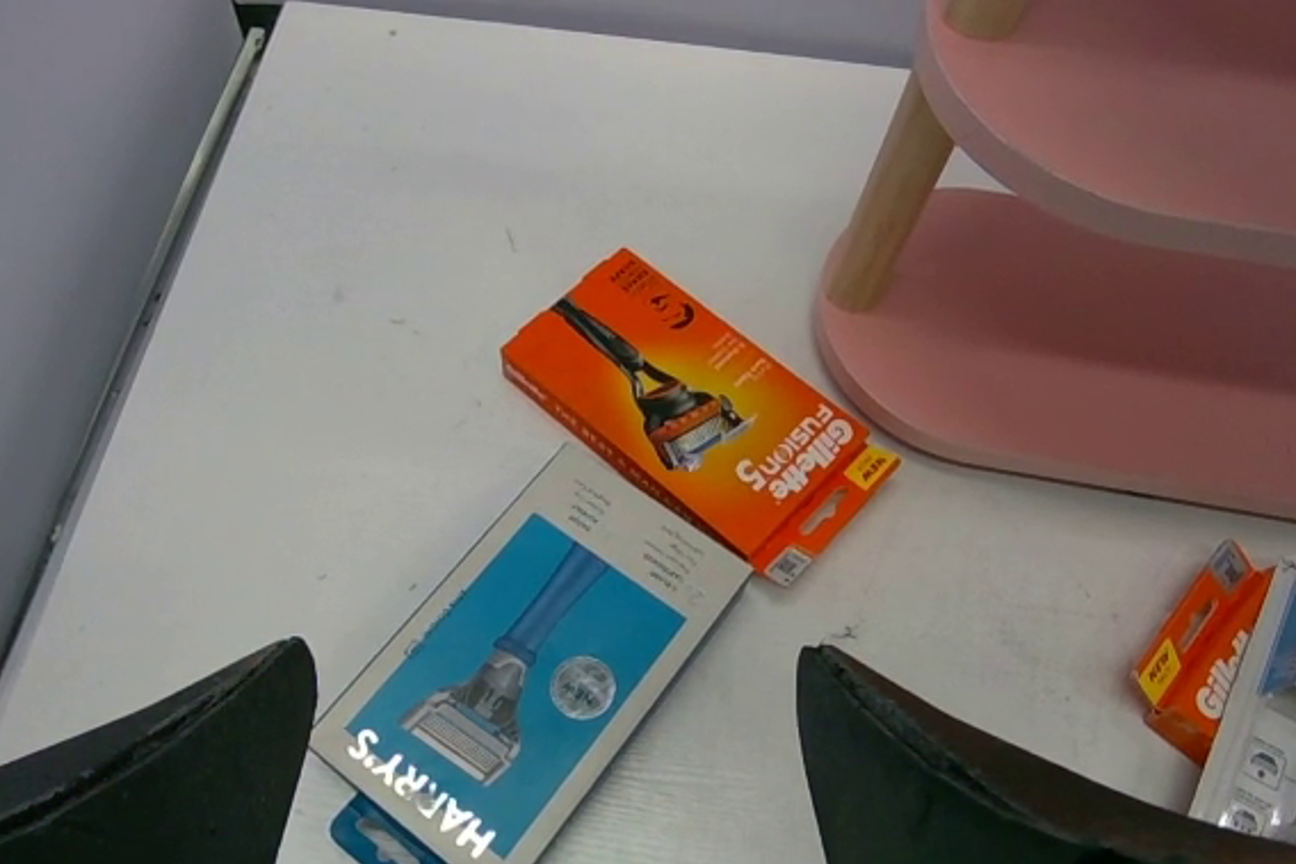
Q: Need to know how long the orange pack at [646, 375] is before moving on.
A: Best guess, 196 millimetres.
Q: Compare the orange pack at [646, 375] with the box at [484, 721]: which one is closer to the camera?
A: The box is closer to the camera.
